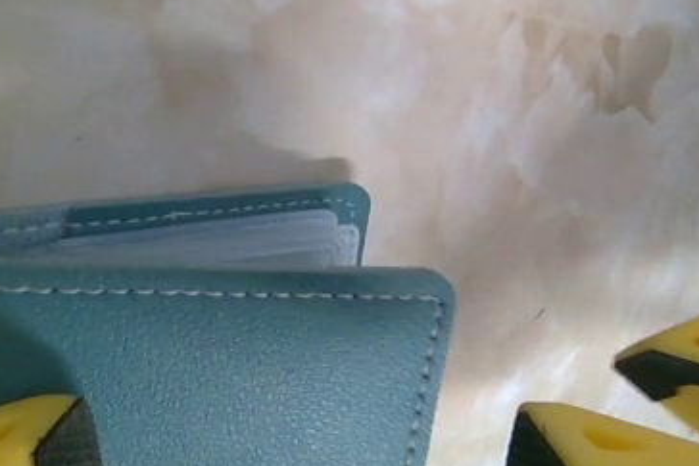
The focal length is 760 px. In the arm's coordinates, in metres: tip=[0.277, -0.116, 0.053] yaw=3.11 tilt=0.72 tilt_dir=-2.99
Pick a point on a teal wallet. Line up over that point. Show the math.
Teal wallet: at (258, 372)
Going straight down, the gripper lands at: (251, 396)
Error right in the picture ≈ 0.002 m
Error up in the picture ≈ 0.003 m
Picture right, in the arm's axes = (cos(yaw), sin(yaw)) = (cos(3.11), sin(3.11)) = (-1.000, 0.032)
Picture up, in the arm's axes = (-sin(yaw), cos(yaw)) = (-0.032, -1.000)
Move = error right * picture right + error up * picture up = 0.002 * (-1.000, 0.032) + 0.003 * (-0.032, -1.000) = (-0.002, -0.003) m
Goal = tip + move = (0.277, -0.116) + (-0.002, -0.003) = (0.275, -0.119) m
Length of the move = sqrt((-0.002)^2 + (-0.003)^2) = 0.004 m
Lined up before the move (within 0.02 m)? 0.004 < 0.02, so yes
